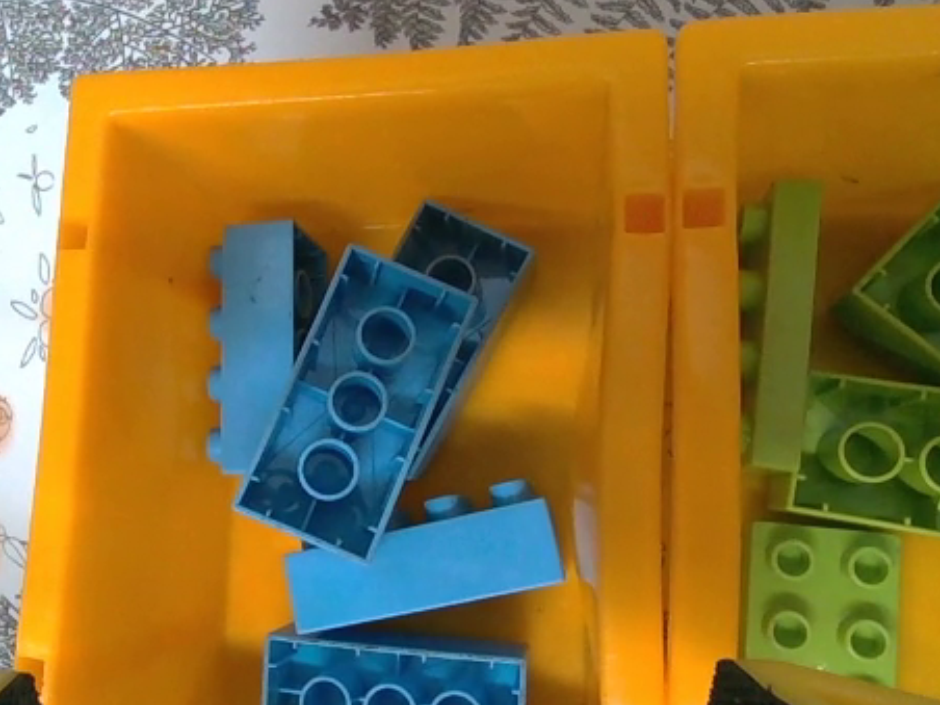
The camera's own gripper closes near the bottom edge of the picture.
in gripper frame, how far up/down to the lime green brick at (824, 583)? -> For the arm to point straight at the lime green brick at (824, 583), its up/down shift in the gripper's own frame is 44 millimetres down.
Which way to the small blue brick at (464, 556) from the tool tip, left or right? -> Should be right.
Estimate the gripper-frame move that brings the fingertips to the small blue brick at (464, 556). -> You'd move 22 millimetres right, 39 millimetres down and 81 millimetres forward.
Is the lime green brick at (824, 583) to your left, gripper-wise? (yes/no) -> No
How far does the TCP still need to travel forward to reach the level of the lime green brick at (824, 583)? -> Estimated 76 millimetres.
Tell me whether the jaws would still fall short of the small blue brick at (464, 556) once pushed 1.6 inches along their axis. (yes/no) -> Yes
